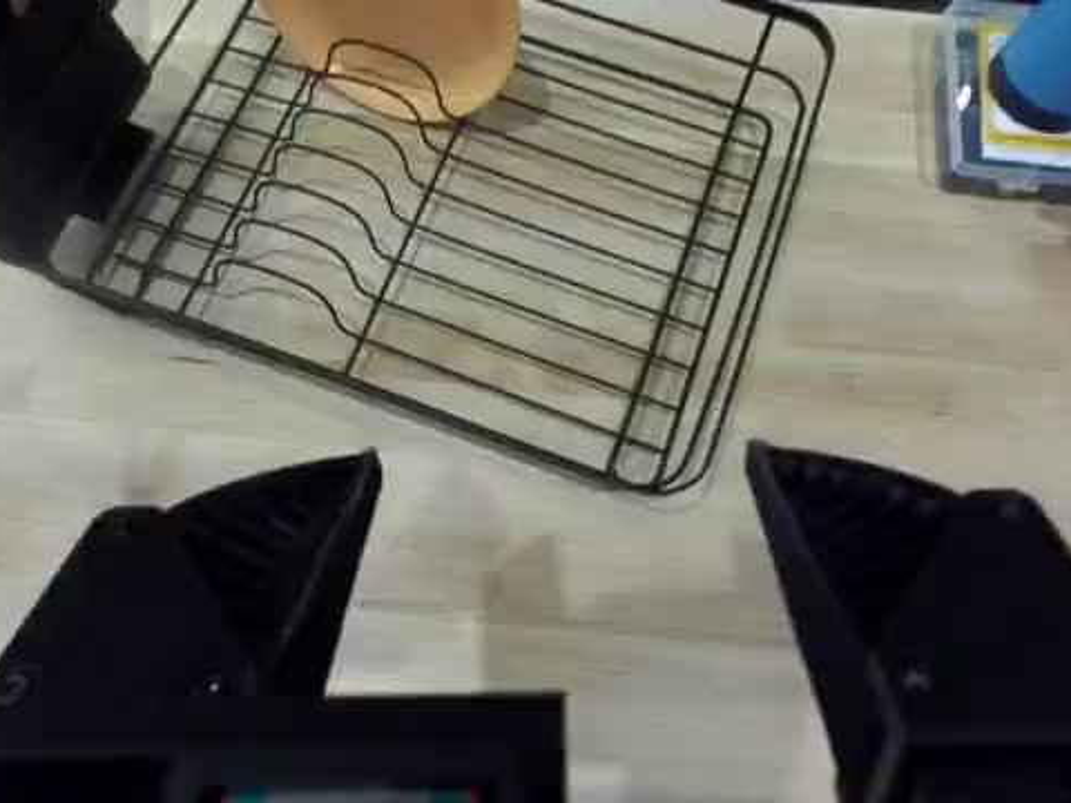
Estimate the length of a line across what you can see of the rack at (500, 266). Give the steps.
Actual size ~ 40.4 cm
Edge pixels: (199, 80), (771, 270)
Apparent size = sqrt((771 - 199)**2 + (270 - 80)**2) = 603 px
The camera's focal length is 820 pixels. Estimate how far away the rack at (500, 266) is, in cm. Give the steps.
Depth = focal length * actual size / apparent size = 820 * 40.4 / 603 = 54.9 cm
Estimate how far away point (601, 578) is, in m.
0.469
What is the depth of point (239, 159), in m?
0.539
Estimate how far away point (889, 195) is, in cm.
54.8
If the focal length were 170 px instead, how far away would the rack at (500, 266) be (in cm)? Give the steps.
Depth = focal length * actual size / apparent size = 170 * 40.4 / 603 = 11.4 cm
